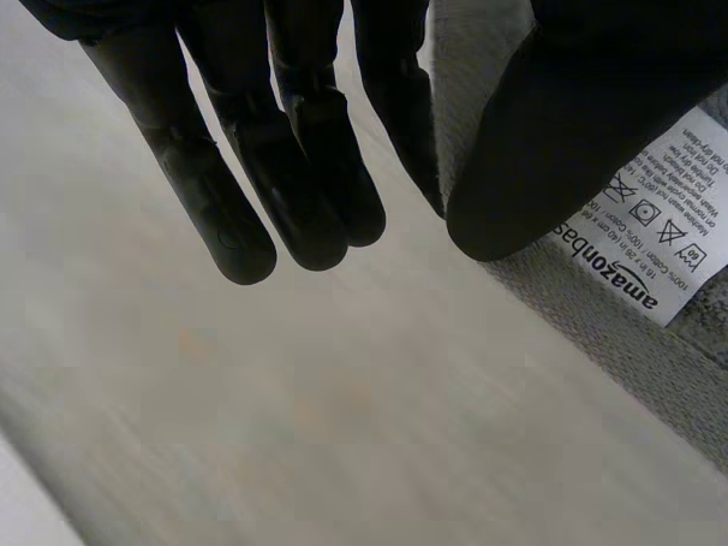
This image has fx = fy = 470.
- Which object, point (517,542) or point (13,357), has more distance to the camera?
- point (13,357)
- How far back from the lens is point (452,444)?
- 20.0in
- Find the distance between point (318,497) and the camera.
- 20.0in
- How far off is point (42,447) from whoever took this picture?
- 21.6in
